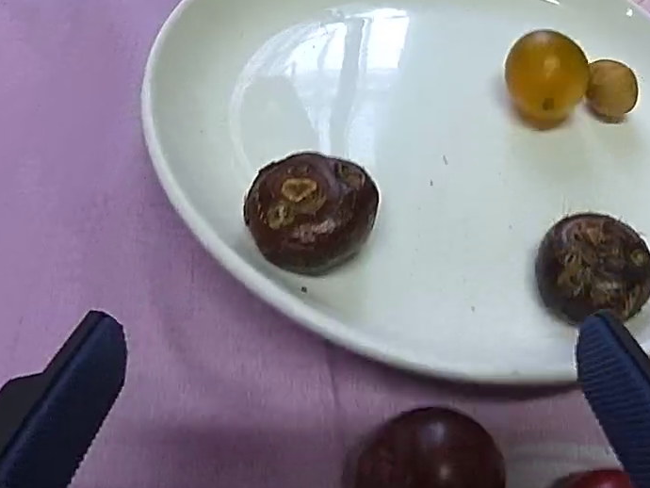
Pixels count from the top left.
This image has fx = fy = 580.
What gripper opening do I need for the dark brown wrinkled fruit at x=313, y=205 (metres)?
0.041 meters

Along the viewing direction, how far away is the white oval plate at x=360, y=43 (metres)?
0.273 meters

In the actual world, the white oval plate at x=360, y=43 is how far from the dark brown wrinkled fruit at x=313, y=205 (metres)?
0.120 meters

